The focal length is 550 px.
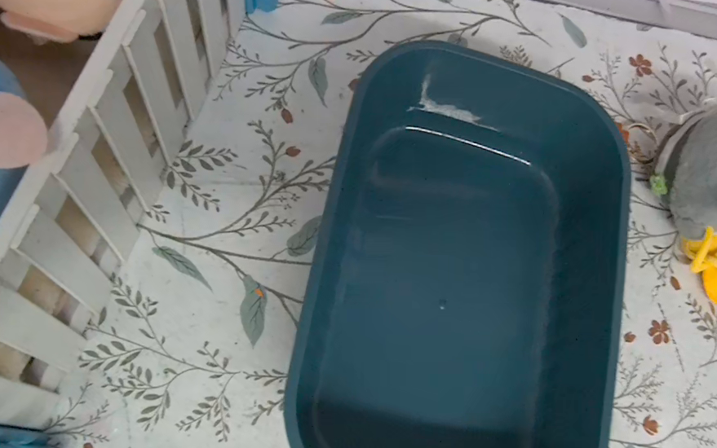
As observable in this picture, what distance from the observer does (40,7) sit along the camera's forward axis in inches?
10.43

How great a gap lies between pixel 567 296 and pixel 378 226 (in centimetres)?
12.7

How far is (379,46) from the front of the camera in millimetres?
391

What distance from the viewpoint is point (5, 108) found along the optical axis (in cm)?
22.9

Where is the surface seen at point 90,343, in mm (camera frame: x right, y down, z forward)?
(-144, 63, 308)

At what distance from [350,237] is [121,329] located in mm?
137

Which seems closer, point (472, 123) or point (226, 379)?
point (226, 379)

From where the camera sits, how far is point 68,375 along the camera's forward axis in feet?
0.989

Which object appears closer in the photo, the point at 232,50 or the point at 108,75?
the point at 108,75

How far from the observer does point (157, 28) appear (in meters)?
0.288

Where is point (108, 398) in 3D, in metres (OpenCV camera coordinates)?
(-0.134, 0.090, 0.299)

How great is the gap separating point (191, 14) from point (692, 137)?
0.977 feet

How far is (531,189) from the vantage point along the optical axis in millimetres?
363

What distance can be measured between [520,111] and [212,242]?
20.1 centimetres

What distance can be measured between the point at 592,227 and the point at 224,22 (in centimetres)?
25.5

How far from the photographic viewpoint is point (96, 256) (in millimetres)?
296

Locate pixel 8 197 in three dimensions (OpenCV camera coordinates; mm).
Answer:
(-136, -7, 234)

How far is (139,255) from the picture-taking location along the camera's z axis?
1.076 ft

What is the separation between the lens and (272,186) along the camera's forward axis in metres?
0.349

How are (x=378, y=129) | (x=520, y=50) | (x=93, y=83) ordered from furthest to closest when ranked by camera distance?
1. (x=520, y=50)
2. (x=378, y=129)
3. (x=93, y=83)

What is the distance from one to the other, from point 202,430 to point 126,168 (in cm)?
13.4

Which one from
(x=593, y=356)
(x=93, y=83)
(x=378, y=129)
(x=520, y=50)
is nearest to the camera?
(x=93, y=83)

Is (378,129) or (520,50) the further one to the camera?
(520,50)
